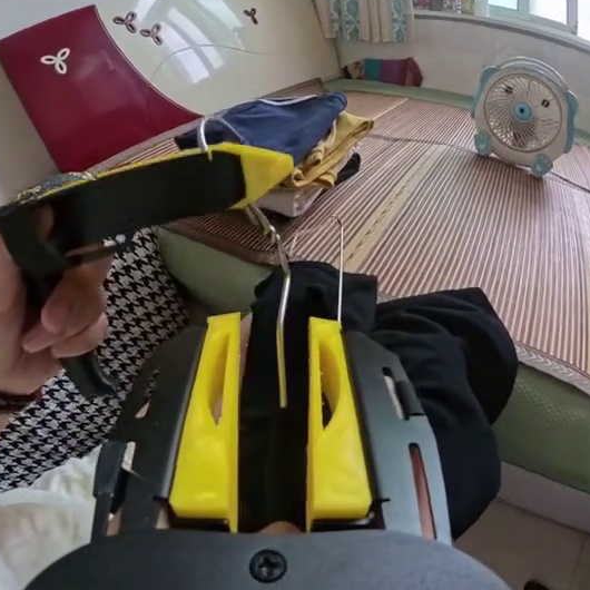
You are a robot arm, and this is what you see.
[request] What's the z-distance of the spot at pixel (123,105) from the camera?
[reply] 88.8 cm
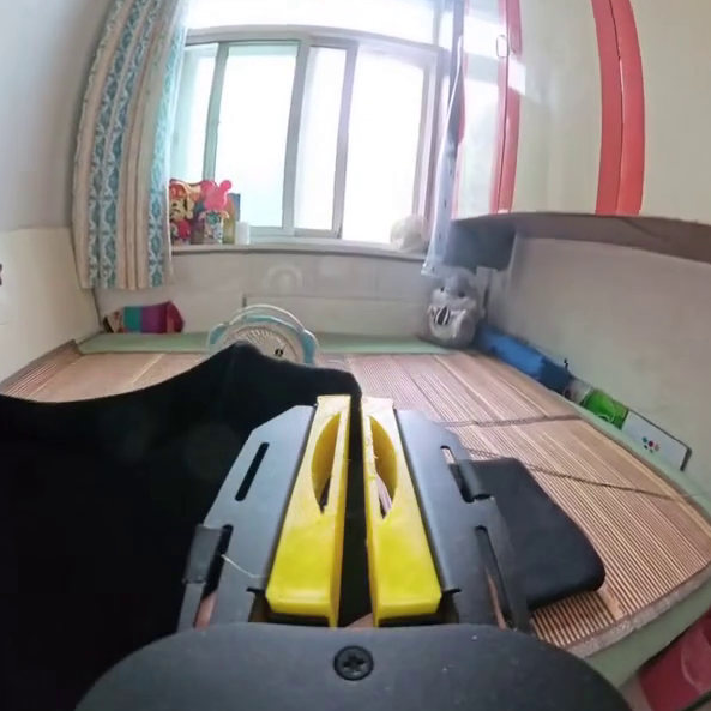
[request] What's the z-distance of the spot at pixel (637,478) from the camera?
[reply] 71.9 cm
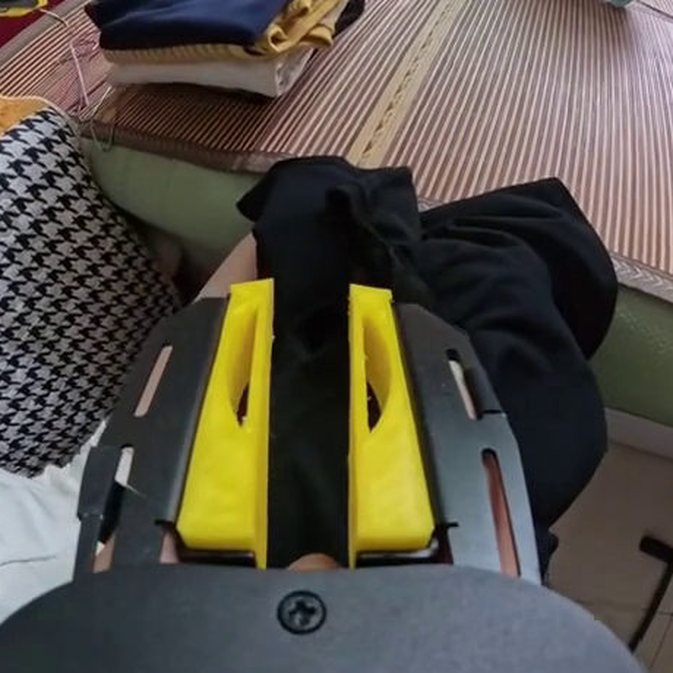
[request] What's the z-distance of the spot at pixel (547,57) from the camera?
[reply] 51.5 cm
